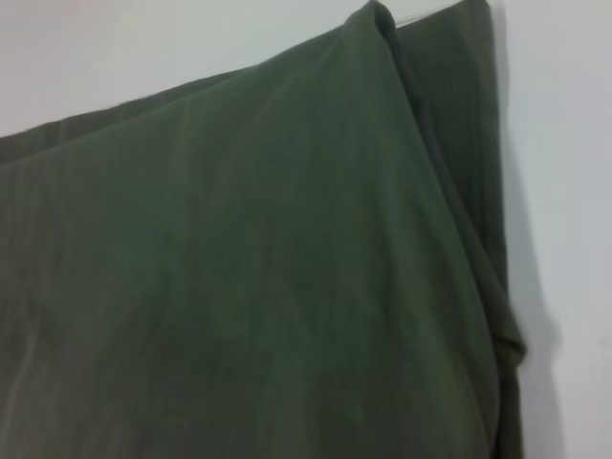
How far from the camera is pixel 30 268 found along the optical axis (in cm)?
33.1

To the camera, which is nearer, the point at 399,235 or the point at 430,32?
the point at 399,235

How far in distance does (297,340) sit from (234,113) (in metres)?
0.13

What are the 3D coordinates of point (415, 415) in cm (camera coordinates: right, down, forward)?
(3.7, 6.5, 20.7)

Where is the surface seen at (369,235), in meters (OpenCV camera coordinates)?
(0.024, 0.002, 0.244)

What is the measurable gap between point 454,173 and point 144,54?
9.42 inches

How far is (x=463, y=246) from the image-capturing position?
226 millimetres

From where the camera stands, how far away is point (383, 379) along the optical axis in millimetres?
217

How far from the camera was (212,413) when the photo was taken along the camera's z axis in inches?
9.50

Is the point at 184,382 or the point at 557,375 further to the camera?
the point at 184,382

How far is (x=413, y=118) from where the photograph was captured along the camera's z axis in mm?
253

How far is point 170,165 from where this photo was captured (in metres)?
0.31

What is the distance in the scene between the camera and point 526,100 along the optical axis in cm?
25.2

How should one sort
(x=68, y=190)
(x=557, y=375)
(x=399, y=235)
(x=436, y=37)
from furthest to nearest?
1. (x=68, y=190)
2. (x=436, y=37)
3. (x=399, y=235)
4. (x=557, y=375)

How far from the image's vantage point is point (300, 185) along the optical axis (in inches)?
10.67

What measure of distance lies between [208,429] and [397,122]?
152 millimetres

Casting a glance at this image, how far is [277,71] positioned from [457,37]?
0.09 meters
